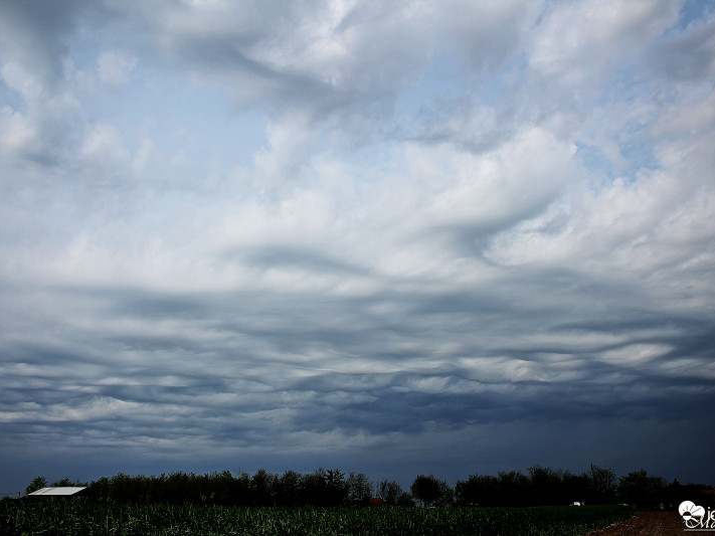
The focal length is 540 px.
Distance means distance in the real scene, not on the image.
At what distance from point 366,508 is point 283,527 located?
83.6 feet

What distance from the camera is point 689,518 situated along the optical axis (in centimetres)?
6272

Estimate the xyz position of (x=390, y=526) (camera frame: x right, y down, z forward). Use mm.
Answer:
(2603, 20293, 41590)

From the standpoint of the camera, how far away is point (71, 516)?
1443 inches

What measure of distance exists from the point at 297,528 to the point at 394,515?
12818 mm

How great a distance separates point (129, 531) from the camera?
31.9 metres

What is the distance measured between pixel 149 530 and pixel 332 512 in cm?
2175

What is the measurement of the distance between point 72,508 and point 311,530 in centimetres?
2177

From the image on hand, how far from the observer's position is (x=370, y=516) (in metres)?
45.5

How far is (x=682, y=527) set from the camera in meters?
64.0

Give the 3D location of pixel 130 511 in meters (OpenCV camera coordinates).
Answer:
(-18.58, 20.11, 44.18)

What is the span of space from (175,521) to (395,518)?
17613 millimetres

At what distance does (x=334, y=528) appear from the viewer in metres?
39.1

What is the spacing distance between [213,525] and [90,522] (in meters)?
8.09

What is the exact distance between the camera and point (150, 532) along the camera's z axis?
32.1 m

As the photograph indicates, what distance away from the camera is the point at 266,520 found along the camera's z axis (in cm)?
4154

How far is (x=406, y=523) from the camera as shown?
141 ft

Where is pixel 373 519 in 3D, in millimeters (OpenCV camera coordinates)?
(1323, 20529, 43272)
